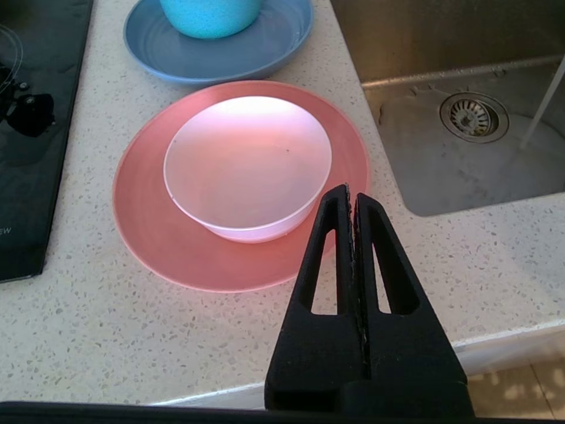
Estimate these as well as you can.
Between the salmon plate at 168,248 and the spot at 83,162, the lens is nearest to the salmon plate at 168,248.
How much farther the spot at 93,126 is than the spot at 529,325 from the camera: 129mm.
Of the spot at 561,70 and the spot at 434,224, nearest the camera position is the spot at 434,224.
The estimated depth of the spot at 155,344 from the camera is 283mm.
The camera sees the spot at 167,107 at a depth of 360mm.
